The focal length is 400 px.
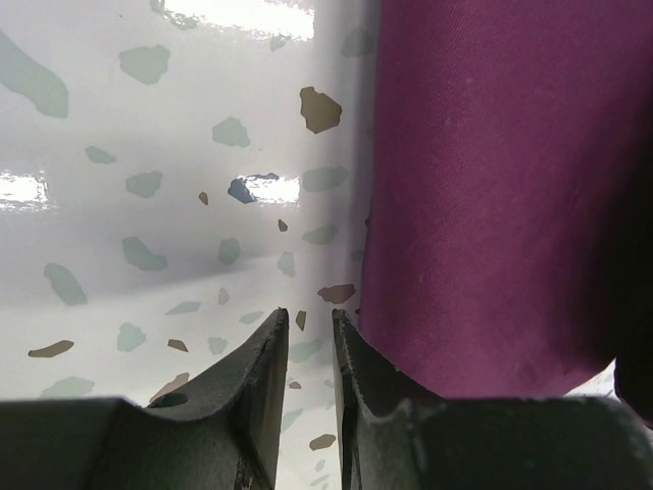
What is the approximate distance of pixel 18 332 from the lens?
5.41 inches

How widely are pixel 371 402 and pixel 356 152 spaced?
0.115m

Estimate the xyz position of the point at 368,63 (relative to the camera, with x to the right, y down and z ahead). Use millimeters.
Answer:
(13, -69, 148)

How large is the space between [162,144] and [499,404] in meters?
0.128

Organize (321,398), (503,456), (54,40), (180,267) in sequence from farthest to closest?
1. (321,398)
2. (180,267)
3. (54,40)
4. (503,456)

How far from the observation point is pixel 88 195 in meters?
0.127

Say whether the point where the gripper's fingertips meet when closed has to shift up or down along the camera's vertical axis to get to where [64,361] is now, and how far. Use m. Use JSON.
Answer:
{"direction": "down", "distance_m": 0.019}

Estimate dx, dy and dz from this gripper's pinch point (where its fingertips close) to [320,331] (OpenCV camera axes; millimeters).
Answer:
(2, 18, 55)

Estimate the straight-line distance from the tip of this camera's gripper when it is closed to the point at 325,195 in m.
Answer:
0.050

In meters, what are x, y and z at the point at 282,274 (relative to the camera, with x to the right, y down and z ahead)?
(-0.022, 0.011, 0.176)

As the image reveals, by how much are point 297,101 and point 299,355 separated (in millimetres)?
125

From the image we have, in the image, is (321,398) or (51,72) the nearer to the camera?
(51,72)

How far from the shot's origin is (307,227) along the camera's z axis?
17.0cm

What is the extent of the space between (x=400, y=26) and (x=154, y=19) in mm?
71

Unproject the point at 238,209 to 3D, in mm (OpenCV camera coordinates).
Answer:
(-36, -15, 152)

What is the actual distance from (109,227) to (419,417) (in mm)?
130

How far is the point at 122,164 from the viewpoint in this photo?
0.127 metres

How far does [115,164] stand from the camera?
0.126 meters

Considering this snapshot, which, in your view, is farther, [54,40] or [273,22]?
[273,22]

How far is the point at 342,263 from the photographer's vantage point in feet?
0.618

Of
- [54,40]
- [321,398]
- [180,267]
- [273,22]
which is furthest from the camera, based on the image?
[321,398]

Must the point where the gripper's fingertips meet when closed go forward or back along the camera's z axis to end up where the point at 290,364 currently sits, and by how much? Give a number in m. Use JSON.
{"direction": "forward", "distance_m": 0.057}

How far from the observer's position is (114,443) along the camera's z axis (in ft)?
0.122

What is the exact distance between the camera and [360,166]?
0.167m

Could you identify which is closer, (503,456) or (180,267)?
(503,456)

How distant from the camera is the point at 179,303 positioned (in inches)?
6.29
